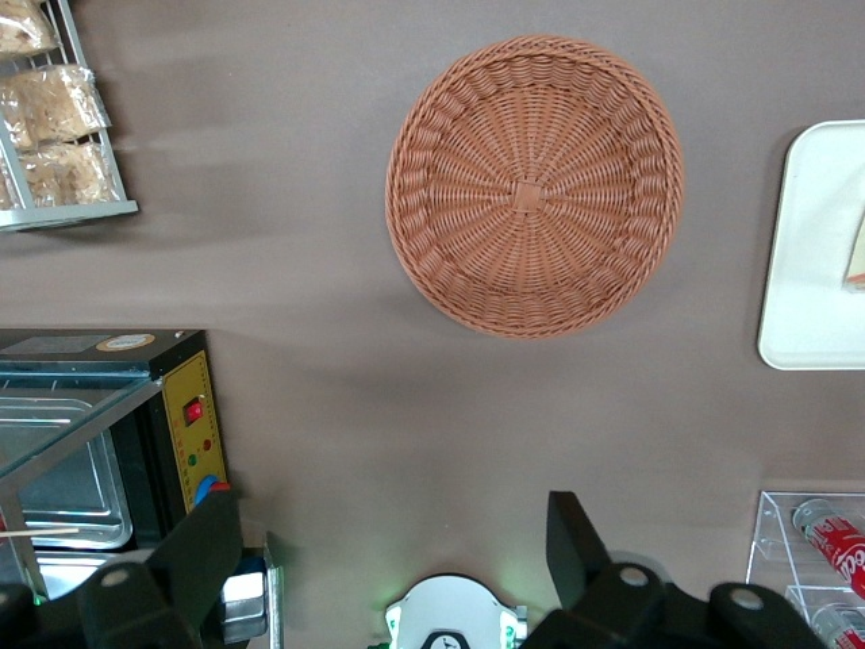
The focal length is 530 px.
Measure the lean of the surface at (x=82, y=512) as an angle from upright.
84 deg
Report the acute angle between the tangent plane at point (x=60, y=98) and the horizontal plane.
6 deg
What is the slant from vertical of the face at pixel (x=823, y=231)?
89 deg
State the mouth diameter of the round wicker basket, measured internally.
27.4 cm
